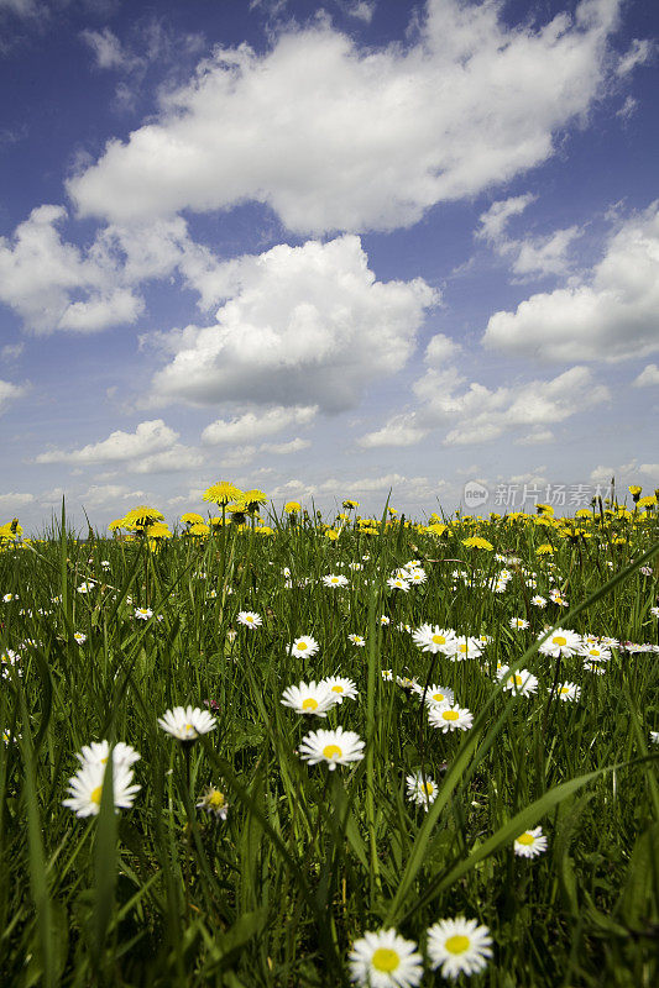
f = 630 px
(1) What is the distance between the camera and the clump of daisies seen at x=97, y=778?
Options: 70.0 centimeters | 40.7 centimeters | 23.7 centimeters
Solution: 23.7 centimeters
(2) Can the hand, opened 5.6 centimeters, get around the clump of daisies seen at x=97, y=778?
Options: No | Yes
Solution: Yes
